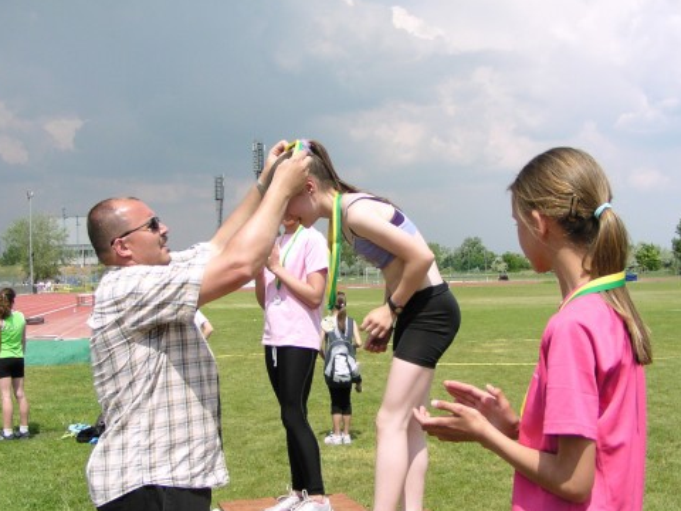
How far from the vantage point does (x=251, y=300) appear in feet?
172

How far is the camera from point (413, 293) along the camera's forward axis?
3.77 meters

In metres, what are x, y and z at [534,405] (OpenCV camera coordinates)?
(0.59, 0.46, 2.27)

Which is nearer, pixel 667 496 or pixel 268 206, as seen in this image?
pixel 268 206

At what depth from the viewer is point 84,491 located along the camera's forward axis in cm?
782

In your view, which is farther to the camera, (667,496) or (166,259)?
(667,496)

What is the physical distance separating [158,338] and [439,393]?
37.1 feet

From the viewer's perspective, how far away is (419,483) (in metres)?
4.12

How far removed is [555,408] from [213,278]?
130 centimetres

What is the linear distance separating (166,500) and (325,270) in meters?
2.49

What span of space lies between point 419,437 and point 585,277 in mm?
2022

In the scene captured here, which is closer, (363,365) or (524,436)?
(524,436)

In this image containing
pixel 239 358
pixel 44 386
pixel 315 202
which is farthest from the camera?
pixel 239 358

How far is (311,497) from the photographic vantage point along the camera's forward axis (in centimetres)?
474

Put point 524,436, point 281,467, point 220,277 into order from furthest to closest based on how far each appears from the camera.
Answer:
point 281,467, point 220,277, point 524,436

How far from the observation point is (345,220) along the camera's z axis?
3.73 m

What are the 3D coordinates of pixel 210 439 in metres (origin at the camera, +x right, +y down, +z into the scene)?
(-0.52, 0.74, 2.98)

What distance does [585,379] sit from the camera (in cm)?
204

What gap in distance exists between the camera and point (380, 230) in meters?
3.62

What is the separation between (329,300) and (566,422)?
208 cm

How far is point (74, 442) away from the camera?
33.4 feet

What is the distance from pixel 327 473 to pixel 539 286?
2882 inches

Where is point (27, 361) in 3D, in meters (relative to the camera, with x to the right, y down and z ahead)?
(-8.11, 2.74, 19.09)
